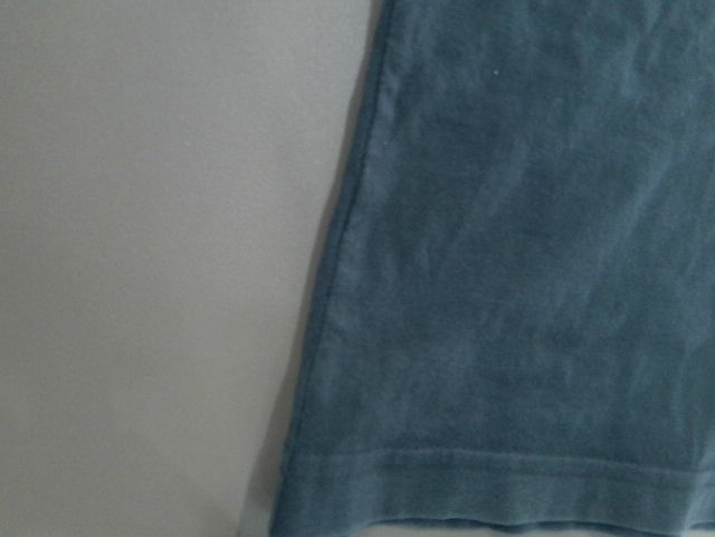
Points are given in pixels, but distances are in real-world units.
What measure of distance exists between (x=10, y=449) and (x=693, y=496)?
8.72 inches

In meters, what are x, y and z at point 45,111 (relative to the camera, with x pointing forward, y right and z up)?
(0.118, -0.071, 0.036)

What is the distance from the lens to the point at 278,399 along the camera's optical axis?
14.0 cm

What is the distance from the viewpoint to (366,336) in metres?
0.145

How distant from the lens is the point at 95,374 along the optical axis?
0.124 m

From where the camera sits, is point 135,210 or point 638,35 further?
point 638,35

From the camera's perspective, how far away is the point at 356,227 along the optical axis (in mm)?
142

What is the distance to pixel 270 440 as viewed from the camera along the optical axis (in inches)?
5.52

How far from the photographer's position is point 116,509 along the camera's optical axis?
12.8 centimetres

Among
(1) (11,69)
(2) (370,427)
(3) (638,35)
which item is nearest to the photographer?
(1) (11,69)

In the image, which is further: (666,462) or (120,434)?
(666,462)

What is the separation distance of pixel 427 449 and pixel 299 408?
0.042 metres

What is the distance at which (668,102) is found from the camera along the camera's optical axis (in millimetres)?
179

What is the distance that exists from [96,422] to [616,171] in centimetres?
17.1

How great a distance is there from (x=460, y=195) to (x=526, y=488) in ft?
0.317

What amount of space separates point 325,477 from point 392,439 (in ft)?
0.071

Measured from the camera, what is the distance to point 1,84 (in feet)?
0.375

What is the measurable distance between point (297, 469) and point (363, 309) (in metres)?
0.047

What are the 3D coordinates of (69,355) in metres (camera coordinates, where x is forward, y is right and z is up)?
(0.122, -0.068, -0.020)

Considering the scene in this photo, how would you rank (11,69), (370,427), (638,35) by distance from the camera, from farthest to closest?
(638,35), (370,427), (11,69)

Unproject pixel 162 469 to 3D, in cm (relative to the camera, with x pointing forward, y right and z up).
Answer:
(13.1, -4.9, -5.0)

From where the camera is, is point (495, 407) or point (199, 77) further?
point (495, 407)

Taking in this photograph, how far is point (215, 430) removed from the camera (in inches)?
5.31
